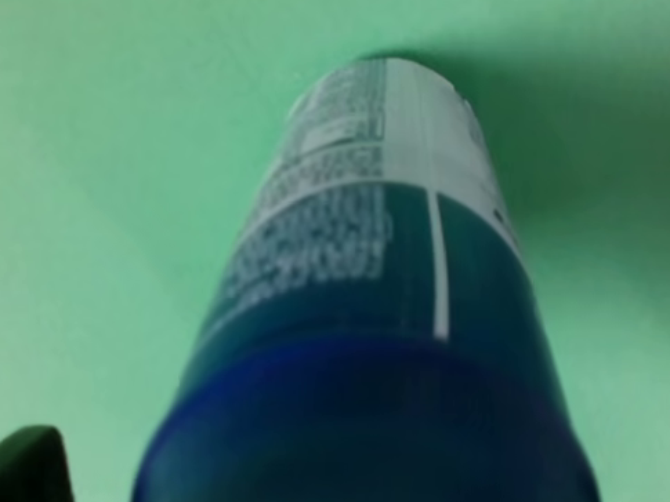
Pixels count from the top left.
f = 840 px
<question>Tell which is farther away: the spot at pixel column 71, row 366 or the spot at pixel column 352, row 6. Tell me briefly.</question>
<answer>My answer is the spot at pixel column 71, row 366.</answer>
<question>Any idea how far the spot at pixel column 239, row 46 is from the spot at pixel column 20, row 197? A rough figure will do. Tell me briefly.</question>
<answer>Straight line: 8 centimeters.</answer>
<question>How far away does the spot at pixel column 36, row 208 sit from the point where this was shot? A rough figure will do. Tell me briefly.</question>
<answer>I'd estimate 24 centimeters.</answer>
<question>What's the camera's distance to the spot at pixel column 20, row 197? A rough figure will do. Tell me briefly.</question>
<answer>Somewhere near 24 centimeters.</answer>
<question>Find out if the spot at pixel column 239, row 46 is farther than 28 centimeters from the camera
True or false?</question>
<answer>False</answer>
<question>Distance from the spot at pixel column 36, row 208 to the spot at pixel column 352, row 6? A rough figure will do. Tell me briefly.</question>
<answer>10 centimeters or so.</answer>
<question>For this image, is the spot at pixel column 54, row 171 less than 50 centimeters away from the camera? True or false?</question>
<answer>True</answer>
<question>Give me the depth of the spot at pixel column 8, row 173. A rough figure will do. Tell me briefly.</question>
<answer>Its depth is about 23 centimeters.</answer>
